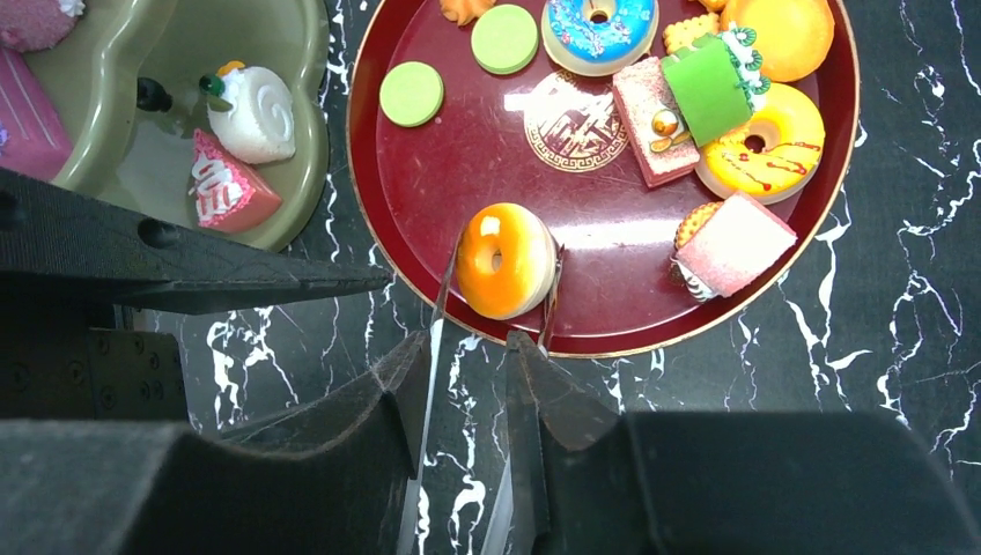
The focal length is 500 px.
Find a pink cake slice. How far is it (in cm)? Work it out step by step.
Pixel: (642, 93)
Edges: (629, 66), (676, 177)
Apparent size = √((676 - 629)² + (177 - 66)²) = 121 px
Real size ≈ 6.8 cm
Distance = focal length × real size / apparent size = 500 × 6.8 / 121 = 28.1 cm
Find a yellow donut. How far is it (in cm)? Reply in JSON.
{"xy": [767, 174], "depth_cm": 26.9}
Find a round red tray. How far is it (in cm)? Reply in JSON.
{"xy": [499, 153], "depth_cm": 33.3}
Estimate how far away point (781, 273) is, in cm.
26.9
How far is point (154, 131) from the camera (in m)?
0.380
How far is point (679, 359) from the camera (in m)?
0.307
